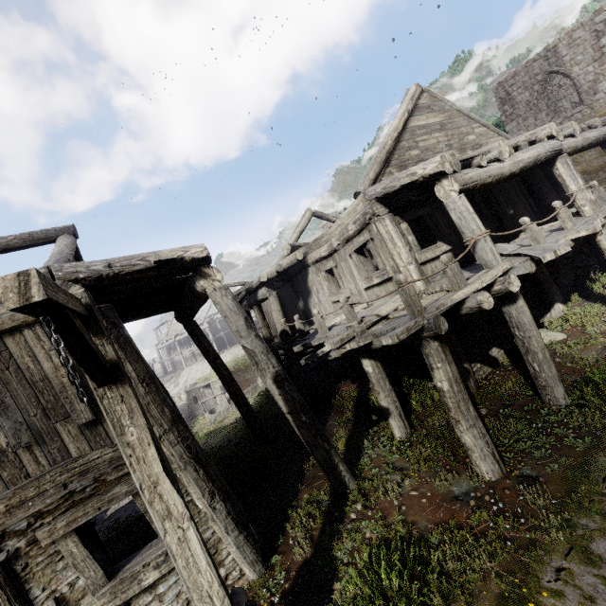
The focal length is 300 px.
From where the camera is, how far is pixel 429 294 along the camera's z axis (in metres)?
7.71

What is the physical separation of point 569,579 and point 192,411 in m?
33.3

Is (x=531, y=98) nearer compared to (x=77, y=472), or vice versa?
(x=77, y=472)

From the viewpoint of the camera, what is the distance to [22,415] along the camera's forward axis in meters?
4.25

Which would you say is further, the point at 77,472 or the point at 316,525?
the point at 316,525

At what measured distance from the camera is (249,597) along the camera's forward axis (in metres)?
4.64

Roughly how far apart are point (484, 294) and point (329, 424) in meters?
6.07

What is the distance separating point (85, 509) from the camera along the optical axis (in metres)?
4.19

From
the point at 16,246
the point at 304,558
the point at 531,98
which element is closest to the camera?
the point at 304,558

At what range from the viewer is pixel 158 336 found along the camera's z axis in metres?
59.5

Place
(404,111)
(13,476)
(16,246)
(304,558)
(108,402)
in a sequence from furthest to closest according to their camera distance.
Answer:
(404,111) > (16,246) > (304,558) > (13,476) > (108,402)

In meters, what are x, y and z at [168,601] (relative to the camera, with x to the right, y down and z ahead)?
(-1.94, 4.31, 4.37)

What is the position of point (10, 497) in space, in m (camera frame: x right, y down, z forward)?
(-3.83, 2.55, 3.97)

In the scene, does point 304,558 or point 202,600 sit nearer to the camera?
point 202,600

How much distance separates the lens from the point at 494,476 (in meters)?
4.84

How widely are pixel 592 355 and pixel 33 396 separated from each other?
11035 mm

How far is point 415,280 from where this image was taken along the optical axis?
5.33 m

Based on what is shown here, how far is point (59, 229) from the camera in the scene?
873cm

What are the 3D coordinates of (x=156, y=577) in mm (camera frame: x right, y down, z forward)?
(-2099, 3933, 4348)

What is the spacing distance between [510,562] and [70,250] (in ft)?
32.5

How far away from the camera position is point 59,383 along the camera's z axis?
175 inches

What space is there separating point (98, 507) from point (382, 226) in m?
7.97

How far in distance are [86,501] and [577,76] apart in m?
29.0
